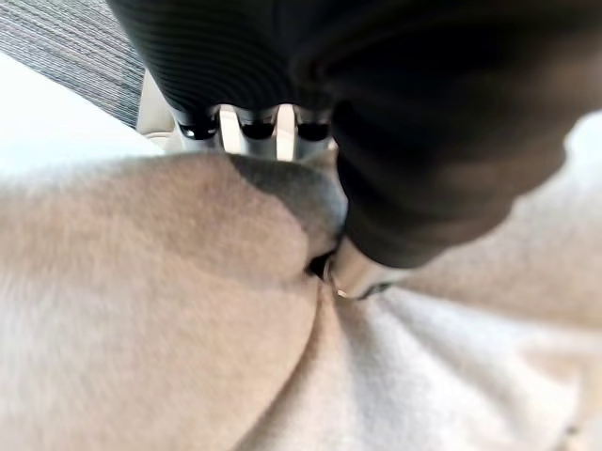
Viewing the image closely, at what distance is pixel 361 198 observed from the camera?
6.9 centimetres

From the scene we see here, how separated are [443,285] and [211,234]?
9.5 cm

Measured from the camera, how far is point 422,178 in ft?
0.18

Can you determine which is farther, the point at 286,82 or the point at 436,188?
the point at 286,82

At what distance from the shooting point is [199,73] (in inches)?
2.97

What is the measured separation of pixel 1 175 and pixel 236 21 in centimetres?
8.6

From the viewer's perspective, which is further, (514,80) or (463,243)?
(463,243)

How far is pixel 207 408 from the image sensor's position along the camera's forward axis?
0.324ft

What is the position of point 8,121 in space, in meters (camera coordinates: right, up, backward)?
(-0.102, 0.042, -0.099)

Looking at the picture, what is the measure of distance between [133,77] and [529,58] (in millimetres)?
736

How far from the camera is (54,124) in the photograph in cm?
10.3

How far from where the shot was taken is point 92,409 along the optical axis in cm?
8.6

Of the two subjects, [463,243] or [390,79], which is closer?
[390,79]

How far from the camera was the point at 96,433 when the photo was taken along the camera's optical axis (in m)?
0.09

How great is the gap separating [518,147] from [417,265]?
0.05 metres

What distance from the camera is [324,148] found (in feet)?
0.39

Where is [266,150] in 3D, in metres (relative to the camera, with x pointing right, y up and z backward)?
(-0.021, 0.048, -0.150)
